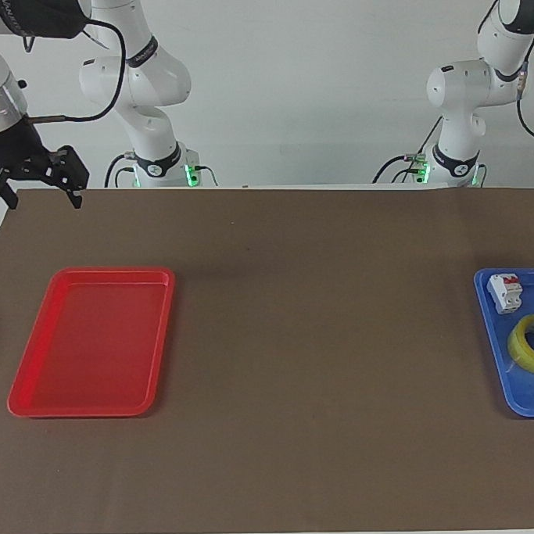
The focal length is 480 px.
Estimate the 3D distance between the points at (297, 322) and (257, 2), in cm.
104.4
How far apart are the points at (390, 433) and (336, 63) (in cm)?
126.7
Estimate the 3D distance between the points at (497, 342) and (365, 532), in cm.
44.5
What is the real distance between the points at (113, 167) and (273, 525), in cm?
111.4
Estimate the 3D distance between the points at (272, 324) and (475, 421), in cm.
43.9
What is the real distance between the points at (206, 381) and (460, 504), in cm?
50.4
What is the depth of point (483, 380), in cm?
94.2
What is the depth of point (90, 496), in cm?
80.7
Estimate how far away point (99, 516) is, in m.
0.789
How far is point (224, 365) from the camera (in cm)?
95.3
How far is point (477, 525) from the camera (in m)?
0.790
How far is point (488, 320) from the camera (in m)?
0.995
